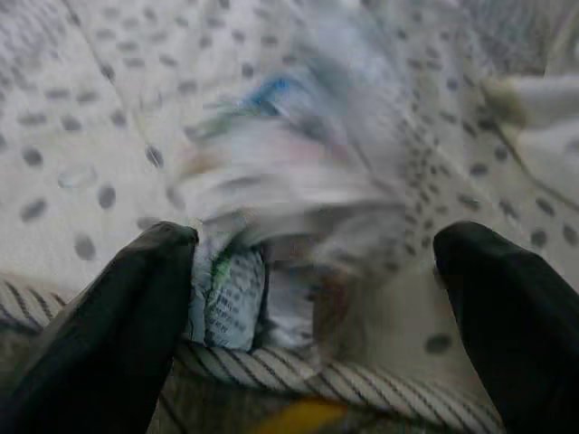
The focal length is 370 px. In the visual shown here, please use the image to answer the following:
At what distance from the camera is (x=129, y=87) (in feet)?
0.449

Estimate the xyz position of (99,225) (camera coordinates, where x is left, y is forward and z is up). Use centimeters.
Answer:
(5.5, 10.5, -0.3)

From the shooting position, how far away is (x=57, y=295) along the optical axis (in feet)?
0.303

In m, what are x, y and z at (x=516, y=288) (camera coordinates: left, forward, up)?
(-0.041, 0.066, -0.013)

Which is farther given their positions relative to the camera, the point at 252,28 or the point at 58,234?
the point at 252,28

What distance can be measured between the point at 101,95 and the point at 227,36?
0.060 m

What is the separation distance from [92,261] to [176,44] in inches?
3.94

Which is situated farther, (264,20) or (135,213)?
(264,20)

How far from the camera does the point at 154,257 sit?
0.072m

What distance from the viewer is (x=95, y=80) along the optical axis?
0.449ft

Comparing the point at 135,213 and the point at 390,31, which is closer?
the point at 135,213

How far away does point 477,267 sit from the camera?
3.09 inches

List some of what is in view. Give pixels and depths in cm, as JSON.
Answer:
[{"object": "crumpled wrapper", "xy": [271, 225], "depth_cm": 8.0}]

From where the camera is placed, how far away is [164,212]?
0.110 meters

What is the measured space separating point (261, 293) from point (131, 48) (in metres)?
0.121

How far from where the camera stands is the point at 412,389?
0.286 ft

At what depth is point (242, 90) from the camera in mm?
142

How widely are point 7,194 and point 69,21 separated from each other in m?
0.088
